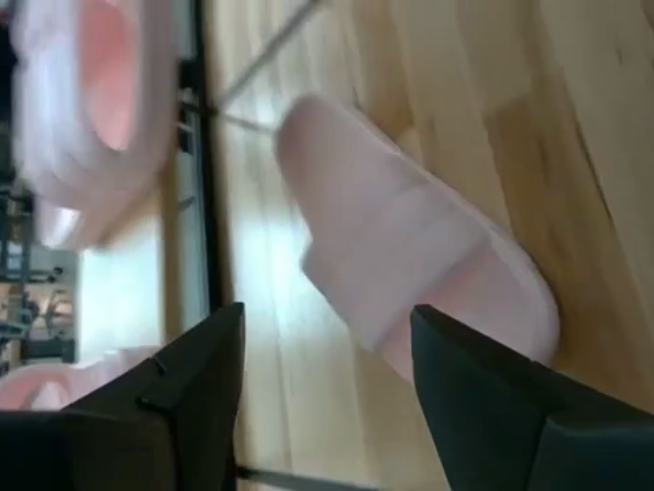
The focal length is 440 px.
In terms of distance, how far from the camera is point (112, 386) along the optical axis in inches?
2.50

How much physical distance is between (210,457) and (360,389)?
0.841ft

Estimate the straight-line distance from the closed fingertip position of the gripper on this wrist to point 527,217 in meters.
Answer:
0.168

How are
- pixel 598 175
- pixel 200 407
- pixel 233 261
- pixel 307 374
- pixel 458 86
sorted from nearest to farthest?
pixel 200 407
pixel 598 175
pixel 458 86
pixel 307 374
pixel 233 261

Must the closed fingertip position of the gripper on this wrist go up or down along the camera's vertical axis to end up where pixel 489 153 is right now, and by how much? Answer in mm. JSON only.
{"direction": "up", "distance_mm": 73}

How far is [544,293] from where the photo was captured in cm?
22.4

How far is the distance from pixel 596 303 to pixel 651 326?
2.2cm

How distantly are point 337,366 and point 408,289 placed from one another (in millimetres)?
116

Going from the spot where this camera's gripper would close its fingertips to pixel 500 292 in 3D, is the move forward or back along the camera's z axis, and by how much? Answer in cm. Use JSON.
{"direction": "forward", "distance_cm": 12.3}

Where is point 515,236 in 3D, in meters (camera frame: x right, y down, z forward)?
(0.100, -0.005, 0.242)

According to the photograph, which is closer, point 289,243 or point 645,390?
point 645,390

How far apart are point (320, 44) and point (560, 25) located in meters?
0.216

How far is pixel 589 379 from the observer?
0.209 m

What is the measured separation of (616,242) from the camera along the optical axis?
0.676 feet

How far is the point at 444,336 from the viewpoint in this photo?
0.289ft

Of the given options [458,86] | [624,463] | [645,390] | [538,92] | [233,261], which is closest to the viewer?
[624,463]

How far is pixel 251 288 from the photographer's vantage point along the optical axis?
45.2 cm

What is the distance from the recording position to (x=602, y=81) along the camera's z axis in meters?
0.217

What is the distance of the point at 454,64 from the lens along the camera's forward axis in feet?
0.930

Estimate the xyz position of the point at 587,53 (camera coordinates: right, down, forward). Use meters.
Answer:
(0.126, -0.093, 0.223)

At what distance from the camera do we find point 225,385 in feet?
0.272

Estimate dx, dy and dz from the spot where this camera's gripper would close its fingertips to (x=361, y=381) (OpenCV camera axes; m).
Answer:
(0.022, 0.077, 0.208)

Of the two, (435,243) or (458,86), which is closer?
(435,243)

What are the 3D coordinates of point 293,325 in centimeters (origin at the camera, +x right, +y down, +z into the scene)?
(-3.0, 7.0, 38.8)

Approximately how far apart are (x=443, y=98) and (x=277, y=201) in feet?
0.635

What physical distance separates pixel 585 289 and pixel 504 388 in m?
0.173
